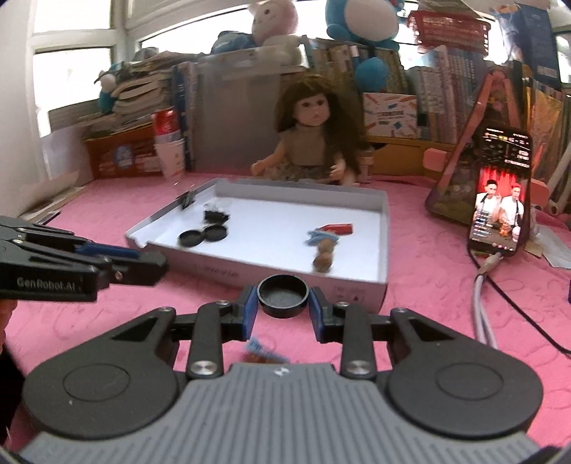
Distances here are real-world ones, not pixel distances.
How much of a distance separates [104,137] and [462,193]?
0.920 m

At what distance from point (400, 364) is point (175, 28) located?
1094 mm

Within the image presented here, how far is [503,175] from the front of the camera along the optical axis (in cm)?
25.3

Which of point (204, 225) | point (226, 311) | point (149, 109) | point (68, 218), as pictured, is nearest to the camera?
point (226, 311)

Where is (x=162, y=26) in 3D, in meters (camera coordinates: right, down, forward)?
(-0.447, -0.746, 0.700)

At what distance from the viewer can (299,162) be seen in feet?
1.723

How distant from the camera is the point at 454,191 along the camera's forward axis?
1.129 feet

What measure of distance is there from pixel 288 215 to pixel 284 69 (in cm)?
36.8

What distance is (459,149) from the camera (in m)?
0.314

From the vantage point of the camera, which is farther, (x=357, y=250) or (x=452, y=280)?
(x=357, y=250)

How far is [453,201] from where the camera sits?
0.350m

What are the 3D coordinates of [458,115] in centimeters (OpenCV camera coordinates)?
(39.9, -25.5, 47.0)

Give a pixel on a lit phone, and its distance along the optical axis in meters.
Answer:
[501,200], 0.259 meters

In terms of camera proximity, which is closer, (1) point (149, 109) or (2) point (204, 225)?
(2) point (204, 225)

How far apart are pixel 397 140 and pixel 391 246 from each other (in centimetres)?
31.0

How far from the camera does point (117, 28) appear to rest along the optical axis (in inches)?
26.78

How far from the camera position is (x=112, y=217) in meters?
0.437

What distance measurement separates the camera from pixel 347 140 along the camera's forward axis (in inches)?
18.99

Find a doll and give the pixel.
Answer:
(310, 142)
